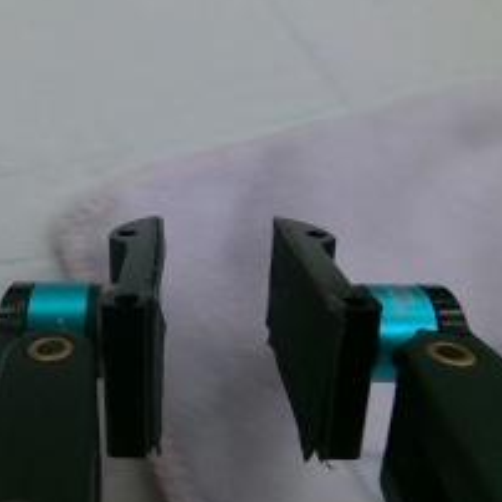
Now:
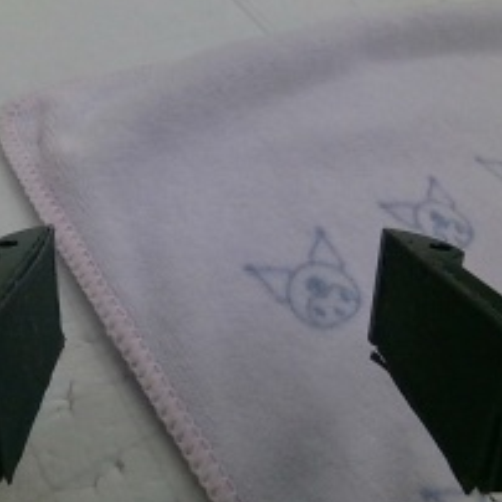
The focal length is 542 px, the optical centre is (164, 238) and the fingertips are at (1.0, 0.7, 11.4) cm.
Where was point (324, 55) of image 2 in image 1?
[418, 143]
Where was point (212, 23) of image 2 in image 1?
[283, 85]
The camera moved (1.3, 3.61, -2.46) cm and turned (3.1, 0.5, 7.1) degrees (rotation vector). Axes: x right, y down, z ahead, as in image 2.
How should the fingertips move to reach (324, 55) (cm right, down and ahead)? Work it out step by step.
In image 1: (418, 143)
Lens distortion: small
With the camera's turn undone = (418, 143) rotated by (-3.1, -0.5, -7.1) degrees = (398, 143)
Disparity in y = 143 − 55 = 88 px
Pixels from centre = 143 − 238 = -95 px
Depth = (focal length × move down − pixels from centre × move ahead) ÷ disparity = (542 × 3.61 − (-95) × (-2.46)) ÷ 88 = (1956.62 − 233.7) ÷ 88 = 1722.92 ÷ 88 = 19.6 cm
Right of the camera = (x − centre x) × depth ÷ focal length = (324 − 164) × 19.6 ÷ 542 = 5.8 cm
Down from the camera = (y − centre y) × depth ÷ focal length = (55 − 238) × 19.6 ÷ 542 = -6.6 cm
Offset = (right, down, depth) − fingertips = (5.8, -6.6, 19.6) − (1.0, 0.7, 11.4) = (4.8, -7.3, 8.2) cm
Between the fingers? no
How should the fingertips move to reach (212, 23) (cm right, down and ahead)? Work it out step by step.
In image 1: (283, 85)
Lens distortion: small
With the camera's turn undone = (283, 85) rotated by (-3.1, -0.5, -7.1) degrees = (259, 103)
Disparity in y = 103 − 23 = 80 px
Pixels from centre = 103 − 238 = -135 px
Depth = (focal length × move down − pixels from centre × move ahead) ÷ disparity = (542 × 3.61 − (-135) × (-2.46)) ÷ 80 = (1956.62 − 332.1) ÷ 80 = 1624.52 ÷ 80 = 20.3 cm
Right of the camera = (x − centre x) × depth ÷ focal length = (212 − 164) × 20.3 ÷ 542 = 1.8 cm
Down from the camera = (y − centre y) × depth ÷ focal length = (23 − 238) × 20.3 ÷ 542 = -8.1 cm
Offset = (right, down, depth) − fingertips = (1.8, -8.1, 20.3) − (1.0, 0.7, 11.4) = (0.8, -8.8, 8.9) cm
Between the fingers? no
